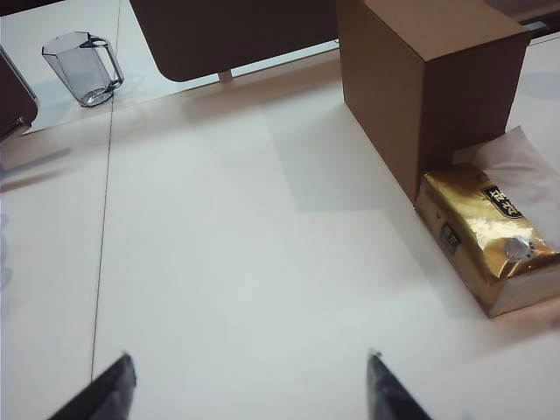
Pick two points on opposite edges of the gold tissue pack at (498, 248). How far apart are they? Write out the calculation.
True size ≈ 13.8 cm
Edge pixels: (444, 169), (535, 302)
Apparent size = √((535 − 444)² + (302 − 169)²) = 161 px
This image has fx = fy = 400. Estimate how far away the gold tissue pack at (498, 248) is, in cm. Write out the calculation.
Depth = focal length × true size ÷ apparent size = 400 × 13.8 ÷ 161 = 34.3 cm
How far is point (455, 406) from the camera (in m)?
0.30
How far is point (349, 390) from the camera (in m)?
0.32
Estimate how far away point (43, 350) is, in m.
0.39
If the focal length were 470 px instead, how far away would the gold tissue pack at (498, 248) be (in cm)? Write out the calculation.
Depth = focal length × true size ÷ apparent size = 470 × 13.8 ÷ 161 = 40.3 cm
